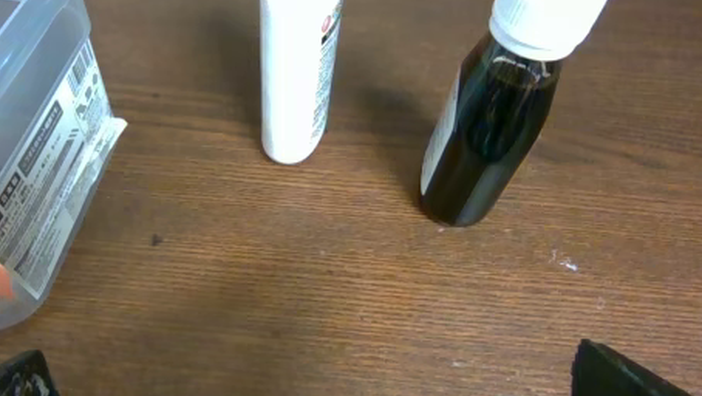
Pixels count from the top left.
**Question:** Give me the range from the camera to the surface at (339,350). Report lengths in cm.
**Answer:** From the lens, the surface at (339,350) is about 20.0 cm away.

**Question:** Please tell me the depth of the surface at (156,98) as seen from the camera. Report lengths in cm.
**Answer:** In camera coordinates, the surface at (156,98) has a depth of 26.1 cm.

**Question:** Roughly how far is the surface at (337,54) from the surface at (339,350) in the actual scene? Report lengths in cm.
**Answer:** The direct distance between the surface at (337,54) and the surface at (339,350) works out to 17.4 cm.

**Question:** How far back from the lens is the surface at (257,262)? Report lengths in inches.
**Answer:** The surface at (257,262) sits 8.5 in from the camera.

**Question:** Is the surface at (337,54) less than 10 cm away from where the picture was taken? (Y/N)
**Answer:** N

